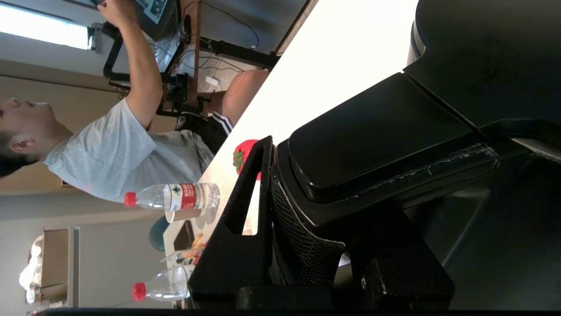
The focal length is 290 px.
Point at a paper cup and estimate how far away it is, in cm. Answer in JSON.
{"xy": [174, 216], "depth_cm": 71.5}
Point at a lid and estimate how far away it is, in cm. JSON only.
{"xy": [139, 290], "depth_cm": 54.0}
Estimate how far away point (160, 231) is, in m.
1.354
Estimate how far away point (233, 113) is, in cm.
109.1
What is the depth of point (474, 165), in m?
0.087
